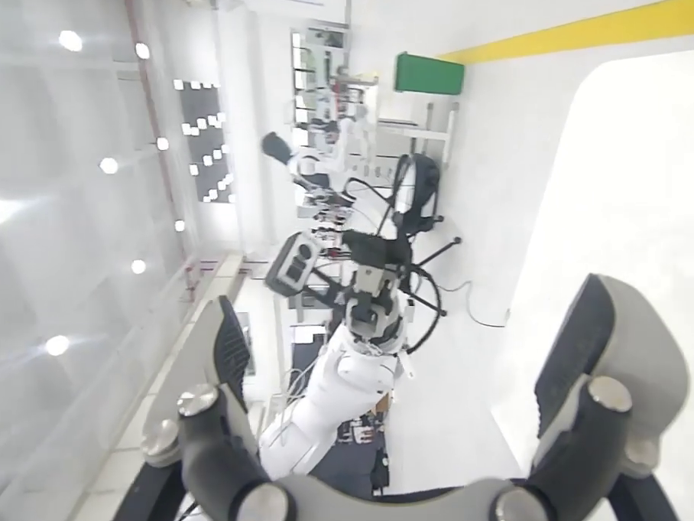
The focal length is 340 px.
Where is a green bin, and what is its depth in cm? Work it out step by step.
Position in the image: (418, 73)
Edges: (395, 71), (463, 76)
Apparent size = √((463 − 395)² + (76 − 71)²) = 68 px
Real size ≈ 50.2 cm
Depth = focal length × real size ÷ apparent size = 340 × 50.2 ÷ 68 = 251.0 cm
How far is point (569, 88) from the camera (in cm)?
142.2
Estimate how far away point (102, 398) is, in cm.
555.3
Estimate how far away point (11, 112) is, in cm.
455.9
